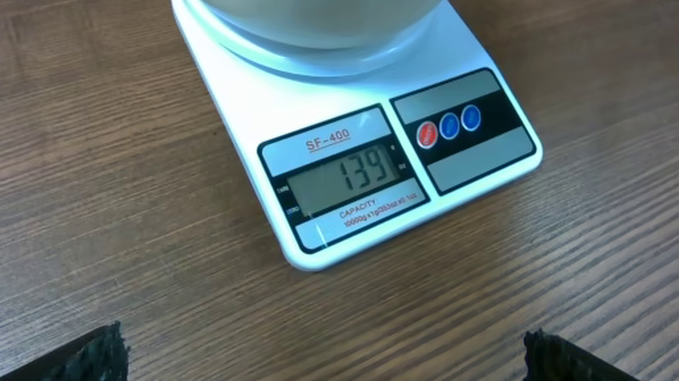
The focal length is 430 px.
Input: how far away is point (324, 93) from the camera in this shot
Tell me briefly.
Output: Point (324, 93) sits 8.3 in from the camera.
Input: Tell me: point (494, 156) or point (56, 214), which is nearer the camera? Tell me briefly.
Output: In the comparison between point (494, 156) and point (56, 214), the closer to the camera is point (56, 214).
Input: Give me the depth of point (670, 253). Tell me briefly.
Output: In camera coordinates, point (670, 253) has a depth of 9.5 in.
